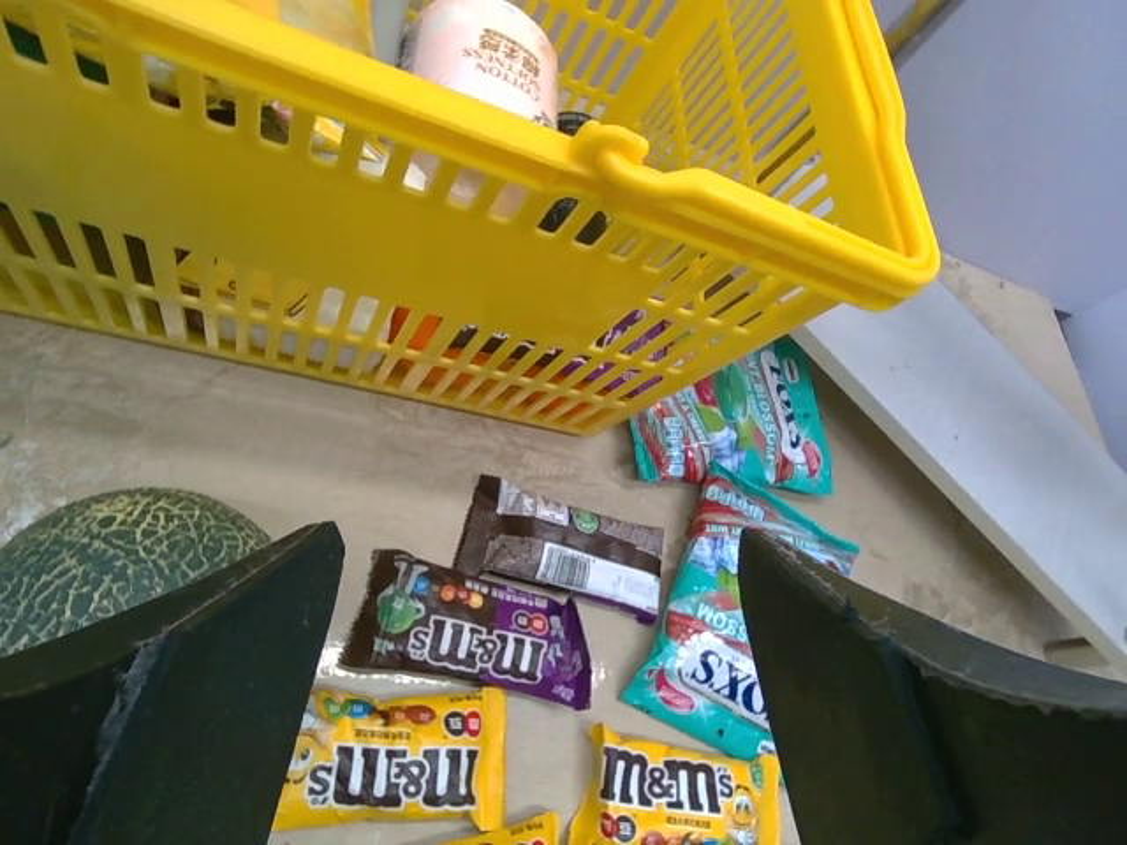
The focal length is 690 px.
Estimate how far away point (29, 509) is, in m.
0.306
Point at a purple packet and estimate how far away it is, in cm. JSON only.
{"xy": [428, 620], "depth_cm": 34.8}
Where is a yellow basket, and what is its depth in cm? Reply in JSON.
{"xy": [745, 166], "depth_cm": 37.8}
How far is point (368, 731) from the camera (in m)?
0.310
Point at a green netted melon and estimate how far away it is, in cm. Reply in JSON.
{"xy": [115, 550], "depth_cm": 21.5}
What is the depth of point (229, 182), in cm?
23.6
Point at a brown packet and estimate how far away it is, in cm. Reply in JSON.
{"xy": [522, 536], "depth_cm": 39.1}
